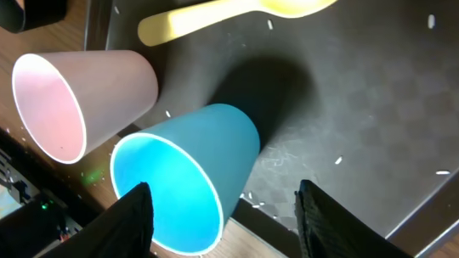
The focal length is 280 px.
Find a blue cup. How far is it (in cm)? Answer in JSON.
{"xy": [189, 156], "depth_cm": 13.3}
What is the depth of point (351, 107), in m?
0.171
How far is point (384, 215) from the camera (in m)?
0.182
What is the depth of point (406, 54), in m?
0.149
